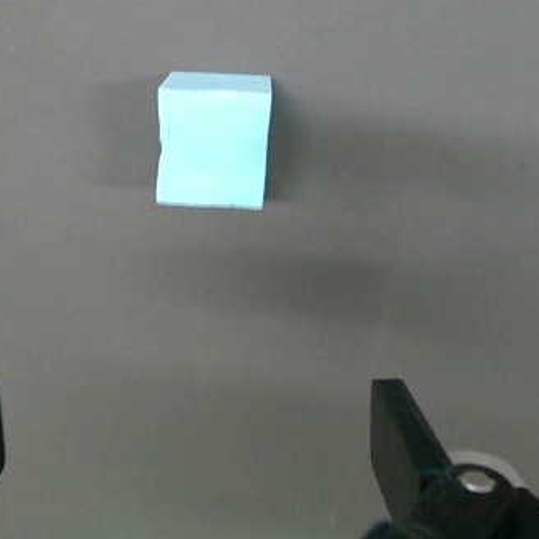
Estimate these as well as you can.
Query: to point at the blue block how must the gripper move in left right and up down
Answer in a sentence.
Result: The offset is 0.1 inches right and 3.2 inches up.
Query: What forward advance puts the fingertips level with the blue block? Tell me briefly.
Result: Approx. 6.0 inches.
